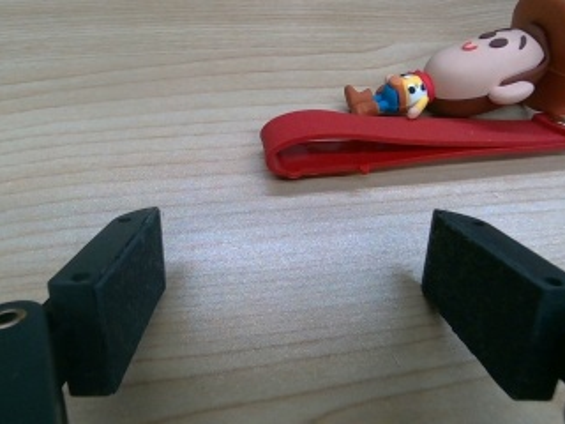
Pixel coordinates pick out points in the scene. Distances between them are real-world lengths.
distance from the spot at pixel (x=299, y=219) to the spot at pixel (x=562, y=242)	7.6 centimetres
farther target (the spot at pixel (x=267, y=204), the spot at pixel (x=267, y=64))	The spot at pixel (x=267, y=64)
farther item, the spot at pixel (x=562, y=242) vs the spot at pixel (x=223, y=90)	The spot at pixel (x=223, y=90)
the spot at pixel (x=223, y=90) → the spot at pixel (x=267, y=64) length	2.2 centimetres
